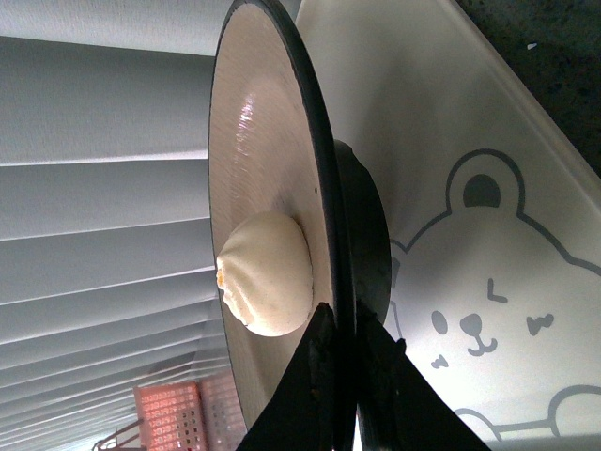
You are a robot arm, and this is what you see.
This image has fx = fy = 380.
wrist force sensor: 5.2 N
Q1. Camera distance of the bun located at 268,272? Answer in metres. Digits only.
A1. 0.156

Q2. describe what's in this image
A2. A dark gripper is at the rim of a tilted round plate with a pale bun on it, above a light surface printed with a winking bear face, with grey slats and a reddish basket-like object to the left.

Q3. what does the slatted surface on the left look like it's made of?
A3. It looks like painted metal or plastic, but the exact material isn't clear.

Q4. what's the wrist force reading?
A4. The wrist force sensor reads 5.2 N.

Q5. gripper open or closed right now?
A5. Looks closed

